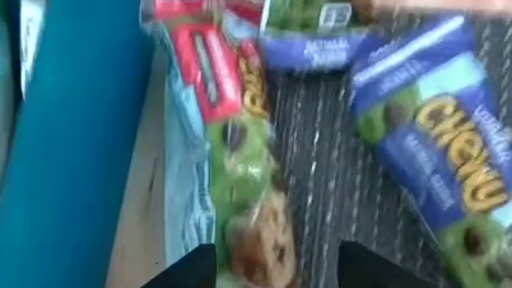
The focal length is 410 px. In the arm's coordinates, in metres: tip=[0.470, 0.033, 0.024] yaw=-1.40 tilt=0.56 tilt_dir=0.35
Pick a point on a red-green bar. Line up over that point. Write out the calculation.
Red-green bar: pixel (246, 200)
Spot straight below the gripper: (280, 263)
Gap right in the picture: about -0.009 m
Gap up in the picture: about 0.017 m
Picture right, in the arm's axes = (cos(yaw), sin(yaw)) = (cos(-1.40), sin(-1.40)) = (0.170, -0.985)
Picture up, in the arm's axes = (-sin(yaw), cos(yaw)) = (0.985, 0.170)
Move = gap right * picture right + gap up * picture up = -0.009 * (0.170, -0.985) + 0.017 * (0.985, 0.170) = (0.015, 0.012) m
Goal = tip + move = (0.470, 0.033) + (0.015, 0.012) = (0.485, 0.045) m
Distance to move = sqrt(0.015^2 + 0.012^2) = 0.019 m
Already lined up (within 0.02 m)? 0.019 < 0.02, so yes
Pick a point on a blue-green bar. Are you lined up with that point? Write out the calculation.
Blue-green bar: pixel (475, 200)
Spot straight below the gripper: (280, 263)
Gap right in the picture: about 0.053 m
Gap up in the picture: about 0.016 m
Picture right, in the arm's axes = (cos(yaw), sin(yaw)) = (cos(-1.40), sin(-1.40)) = (0.170, -0.985)
Picture up, in the arm's axes = (-sin(yaw), cos(yaw)) = (0.985, 0.170)
Move = gap right * picture right + gap up * picture up = 0.053 * (0.170, -0.985) + 0.016 * (0.985, 0.170) = (0.025, -0.049) m
Goal = tip + move = (0.470, 0.033) + (0.025, -0.049) = (0.495, -0.016) m
Distance to move = sqrt(0.025^2 + (-0.049)^2) = 0.055 m
Lined up (within 0.02 m)? 0.055 >= 0.02, so no
